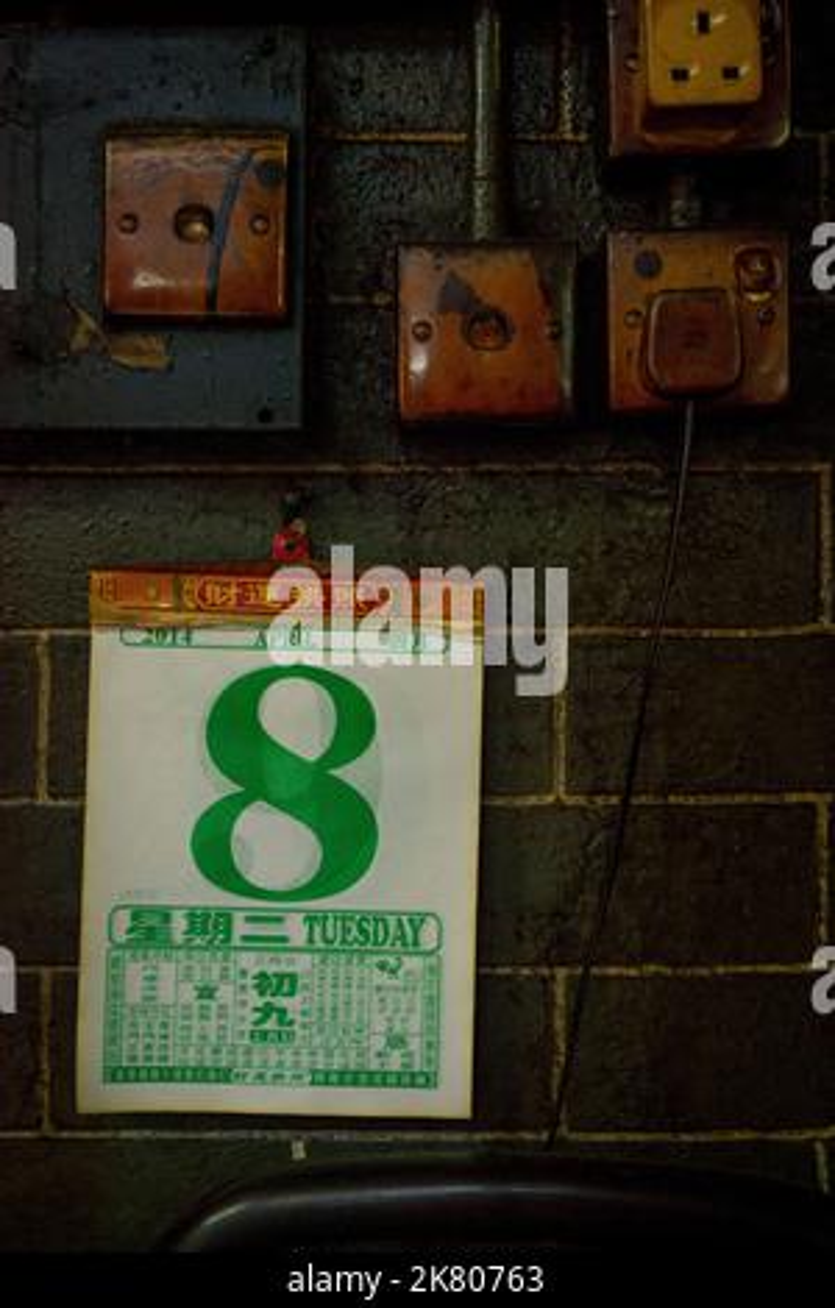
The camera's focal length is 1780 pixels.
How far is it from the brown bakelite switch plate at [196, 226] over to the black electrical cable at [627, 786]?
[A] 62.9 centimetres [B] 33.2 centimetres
[B] 33.2 centimetres
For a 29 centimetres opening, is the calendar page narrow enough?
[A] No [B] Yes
[B] Yes
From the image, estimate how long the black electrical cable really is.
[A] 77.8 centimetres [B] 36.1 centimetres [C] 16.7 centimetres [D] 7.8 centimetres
[B] 36.1 centimetres
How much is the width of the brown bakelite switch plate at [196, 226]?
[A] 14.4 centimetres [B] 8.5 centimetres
[B] 8.5 centimetres
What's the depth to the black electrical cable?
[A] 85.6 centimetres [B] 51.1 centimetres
[A] 85.6 centimetres
